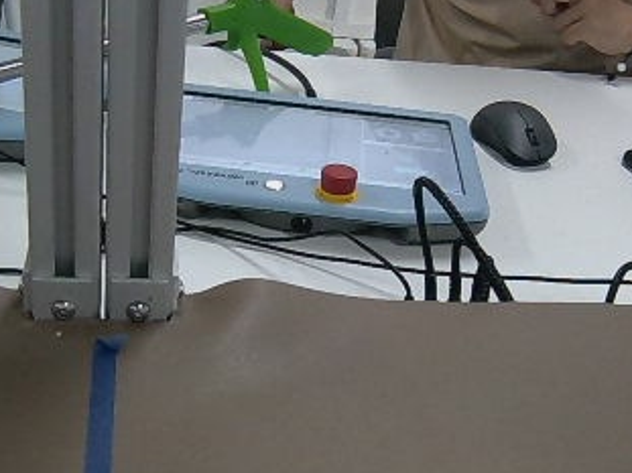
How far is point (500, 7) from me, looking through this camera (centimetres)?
The depth is 117.2 cm.

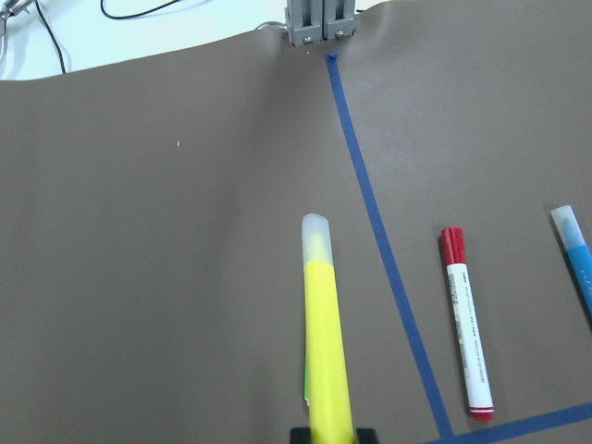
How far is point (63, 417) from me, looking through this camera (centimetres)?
The depth is 32.1 cm.

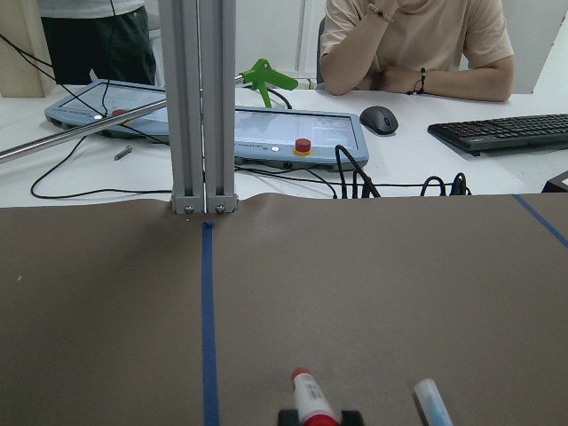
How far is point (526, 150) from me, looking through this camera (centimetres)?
The depth is 90.8 cm.

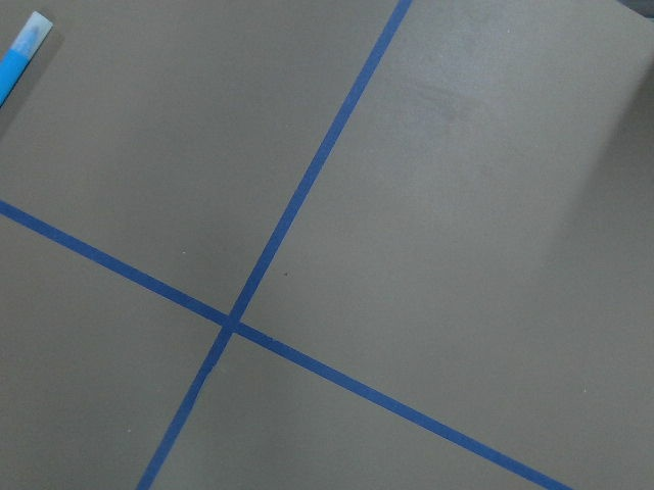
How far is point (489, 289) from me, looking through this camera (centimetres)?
The depth is 40.3 cm.

